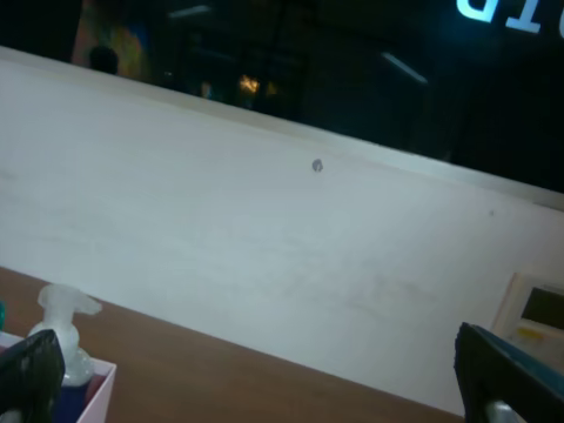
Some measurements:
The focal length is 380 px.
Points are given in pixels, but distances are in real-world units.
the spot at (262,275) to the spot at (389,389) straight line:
29 centimetres
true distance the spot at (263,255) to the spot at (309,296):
10 centimetres
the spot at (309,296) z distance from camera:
65 centimetres
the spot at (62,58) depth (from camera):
63 centimetres
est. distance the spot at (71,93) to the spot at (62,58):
7 centimetres
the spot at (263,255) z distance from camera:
65 centimetres
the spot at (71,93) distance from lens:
62 centimetres
